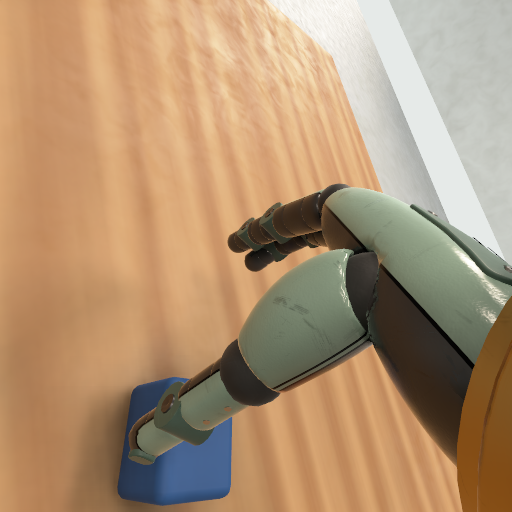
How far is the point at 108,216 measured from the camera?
0.21 meters

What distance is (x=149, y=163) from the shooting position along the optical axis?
250 millimetres

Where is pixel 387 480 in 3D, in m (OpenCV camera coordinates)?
(0.118, 0.202, 0.317)

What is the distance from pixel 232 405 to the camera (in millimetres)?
95

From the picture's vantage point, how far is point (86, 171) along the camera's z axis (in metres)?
0.21

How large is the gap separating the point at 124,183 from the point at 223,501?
0.20 meters

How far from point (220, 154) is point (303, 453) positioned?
0.817 ft

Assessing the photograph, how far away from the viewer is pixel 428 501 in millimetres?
354

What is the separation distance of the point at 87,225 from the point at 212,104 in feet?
0.62

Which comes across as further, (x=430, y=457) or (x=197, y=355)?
(x=430, y=457)

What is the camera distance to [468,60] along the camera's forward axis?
288.13 inches

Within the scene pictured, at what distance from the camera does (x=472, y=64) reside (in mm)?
7268

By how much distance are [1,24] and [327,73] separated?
52.6 cm

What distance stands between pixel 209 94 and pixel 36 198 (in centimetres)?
20.5

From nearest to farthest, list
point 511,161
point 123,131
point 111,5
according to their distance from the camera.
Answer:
1. point 123,131
2. point 111,5
3. point 511,161

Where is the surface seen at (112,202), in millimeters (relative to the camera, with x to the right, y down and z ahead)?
(-88, -33, 217)

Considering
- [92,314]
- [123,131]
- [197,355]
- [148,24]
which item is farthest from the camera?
[148,24]

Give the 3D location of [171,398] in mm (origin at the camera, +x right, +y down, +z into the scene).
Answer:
(-25, 43, 105)

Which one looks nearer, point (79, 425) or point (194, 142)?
point (79, 425)

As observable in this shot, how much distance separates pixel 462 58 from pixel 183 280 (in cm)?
936.3

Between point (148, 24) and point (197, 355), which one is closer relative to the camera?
point (197, 355)

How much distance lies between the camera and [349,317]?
7.6 centimetres

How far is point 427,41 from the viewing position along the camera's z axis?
7872mm
